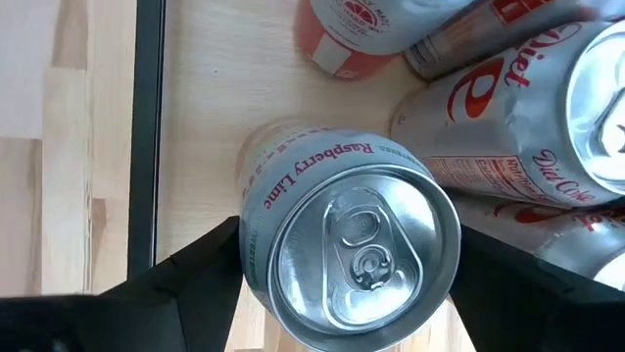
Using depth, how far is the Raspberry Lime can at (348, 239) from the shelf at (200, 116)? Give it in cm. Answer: Around 14.4 cm, point to point.
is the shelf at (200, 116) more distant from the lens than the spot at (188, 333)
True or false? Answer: True
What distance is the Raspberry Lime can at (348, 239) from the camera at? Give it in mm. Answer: That's 81 mm.
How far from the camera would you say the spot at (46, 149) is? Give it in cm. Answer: It's about 30.8 cm away.
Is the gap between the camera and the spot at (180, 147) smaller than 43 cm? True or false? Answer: True
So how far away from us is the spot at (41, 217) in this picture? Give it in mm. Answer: I'd say 310 mm.
